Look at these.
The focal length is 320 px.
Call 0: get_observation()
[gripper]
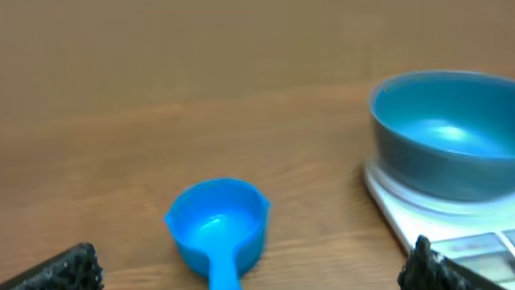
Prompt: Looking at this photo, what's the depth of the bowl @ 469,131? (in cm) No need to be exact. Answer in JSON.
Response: {"result_cm": 36}

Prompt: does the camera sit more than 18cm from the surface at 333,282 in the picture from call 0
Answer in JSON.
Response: {"result": true}

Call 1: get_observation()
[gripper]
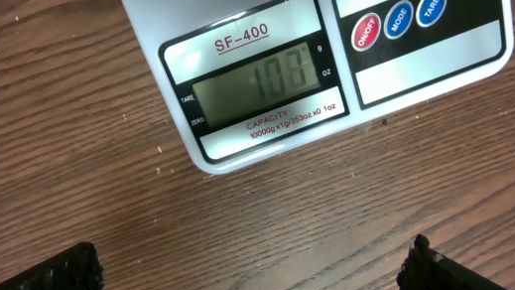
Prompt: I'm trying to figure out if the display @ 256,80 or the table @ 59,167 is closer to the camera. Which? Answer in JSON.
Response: {"result": "display"}

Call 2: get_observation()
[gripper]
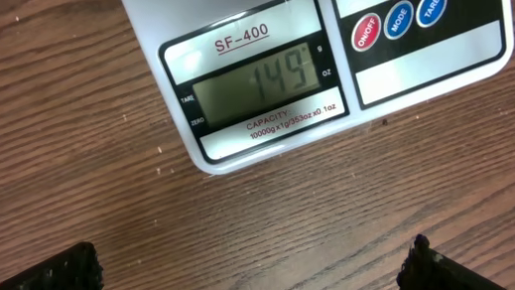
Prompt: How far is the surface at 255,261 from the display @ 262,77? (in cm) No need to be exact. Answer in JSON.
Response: {"result_cm": 10}

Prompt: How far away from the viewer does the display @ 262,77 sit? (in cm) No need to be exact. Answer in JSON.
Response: {"result_cm": 14}

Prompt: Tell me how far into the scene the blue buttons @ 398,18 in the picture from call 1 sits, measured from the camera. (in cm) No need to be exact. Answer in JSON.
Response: {"result_cm": 13}

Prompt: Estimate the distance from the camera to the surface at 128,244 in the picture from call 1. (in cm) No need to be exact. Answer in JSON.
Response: {"result_cm": 17}

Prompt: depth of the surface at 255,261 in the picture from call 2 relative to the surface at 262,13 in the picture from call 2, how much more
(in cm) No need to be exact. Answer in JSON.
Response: {"result_cm": 4}

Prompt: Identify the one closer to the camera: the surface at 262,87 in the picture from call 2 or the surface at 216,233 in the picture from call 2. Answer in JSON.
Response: {"result": "surface at 262,87 in the picture from call 2"}

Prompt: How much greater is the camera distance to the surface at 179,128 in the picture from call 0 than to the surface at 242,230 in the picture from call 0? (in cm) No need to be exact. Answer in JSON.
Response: {"result_cm": 21}

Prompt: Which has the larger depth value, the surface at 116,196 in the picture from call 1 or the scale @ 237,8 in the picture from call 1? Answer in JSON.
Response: {"result": "surface at 116,196 in the picture from call 1"}

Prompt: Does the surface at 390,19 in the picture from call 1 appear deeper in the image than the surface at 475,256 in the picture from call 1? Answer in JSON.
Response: {"result": false}

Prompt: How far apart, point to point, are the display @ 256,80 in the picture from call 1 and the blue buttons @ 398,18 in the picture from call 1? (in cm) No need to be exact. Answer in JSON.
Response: {"result_cm": 6}

